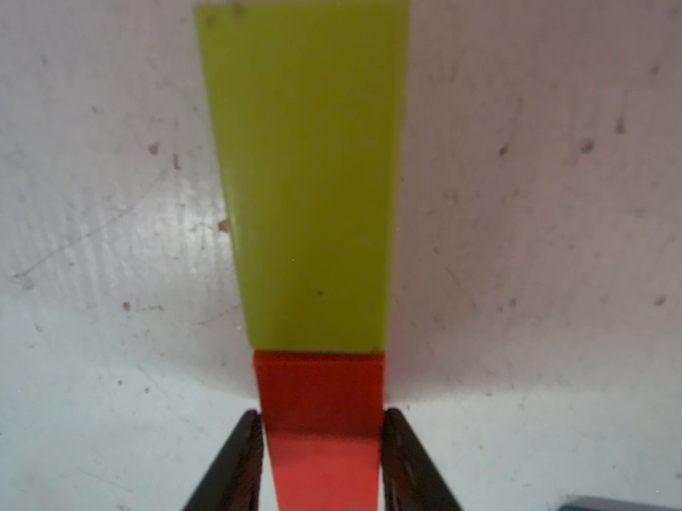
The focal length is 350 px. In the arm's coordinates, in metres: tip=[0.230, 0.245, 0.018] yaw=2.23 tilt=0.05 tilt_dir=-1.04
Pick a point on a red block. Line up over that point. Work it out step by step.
Red block: pixel (323, 476)
Spot straight below the gripper: (329, 429)
Gap right in the picture ≈ -0.001 m
Gap up in the picture ≈ -0.012 m
Picture right, in the arm's axes = (cos(yaw), sin(yaw)) = (cos(2.23), sin(2.23)) = (-0.612, 0.790)
Picture up, in the arm's axes = (-sin(yaw), cos(yaw)) = (-0.790, -0.612)
Move = gap right × picture right + gap up × picture up = -0.001 × (-0.612, 0.790) + (-0.012) × (-0.790, -0.612) = (0.010, 0.007) m
Target = tip + move = (0.230, 0.245) + (0.010, 0.007) = (0.240, 0.252) m
Distance to move = √(0.010² + 0.007²) = 0.012 m
Lined up before moving (within 0.02 m)? 0.012 < 0.02, so yes
